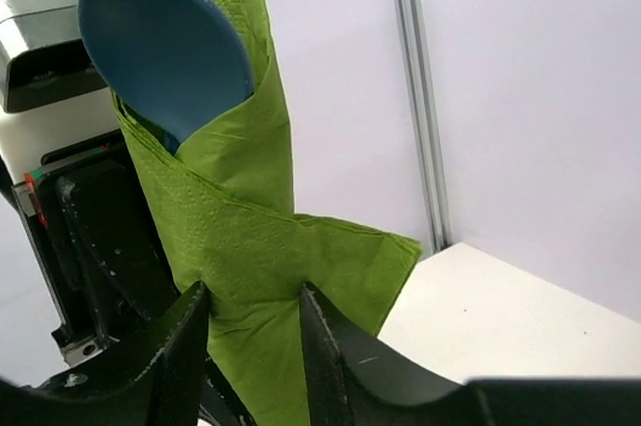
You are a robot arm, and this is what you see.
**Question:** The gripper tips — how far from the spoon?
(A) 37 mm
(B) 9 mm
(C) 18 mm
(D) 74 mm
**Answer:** D

